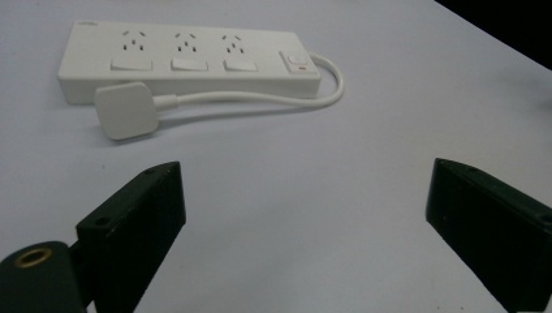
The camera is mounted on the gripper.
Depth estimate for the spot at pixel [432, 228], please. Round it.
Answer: 21 centimetres
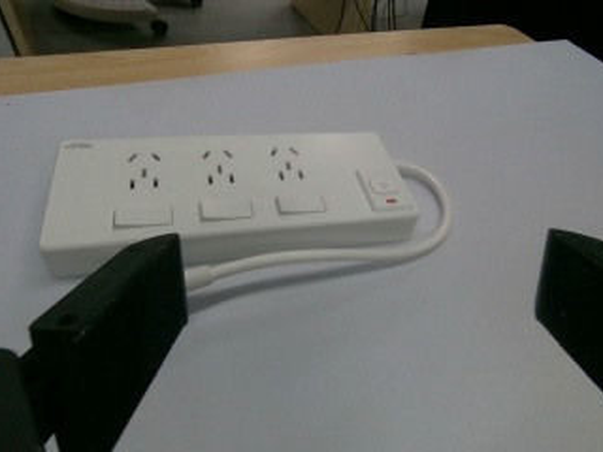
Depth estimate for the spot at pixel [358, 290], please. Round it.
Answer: 24 centimetres
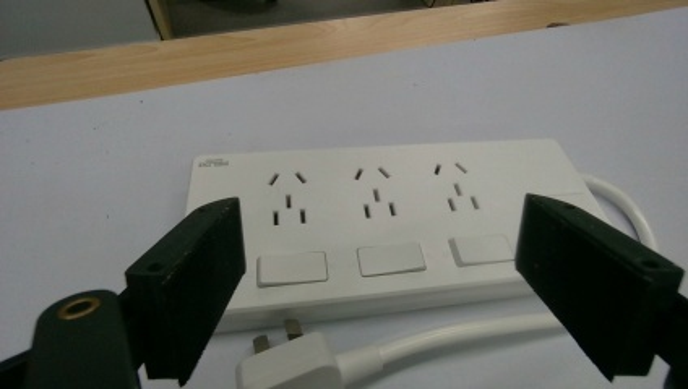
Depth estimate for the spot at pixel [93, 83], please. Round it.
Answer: 28 centimetres
